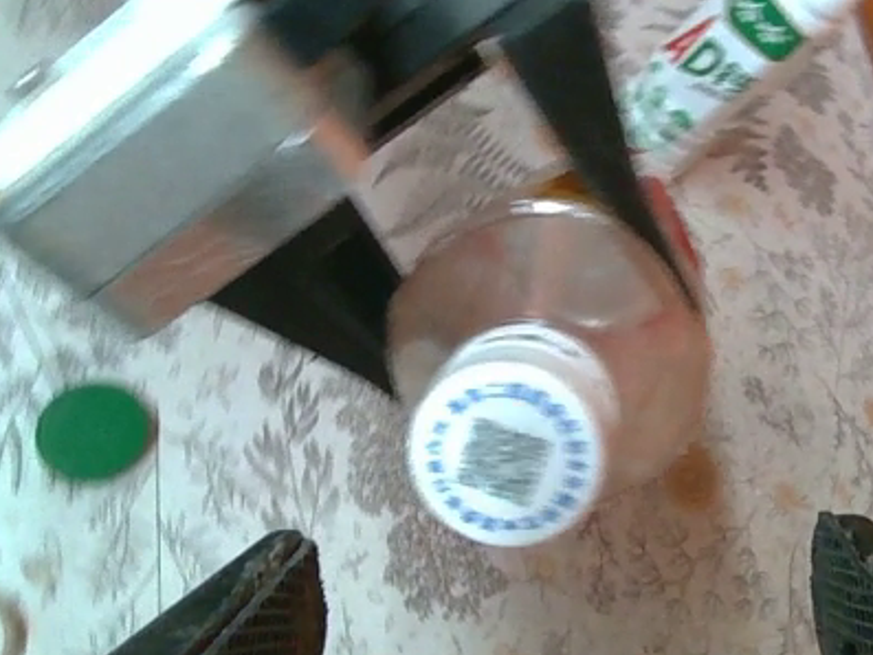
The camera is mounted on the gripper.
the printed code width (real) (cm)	1.1
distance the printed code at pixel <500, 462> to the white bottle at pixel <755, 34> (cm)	36.0
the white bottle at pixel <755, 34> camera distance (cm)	43.3
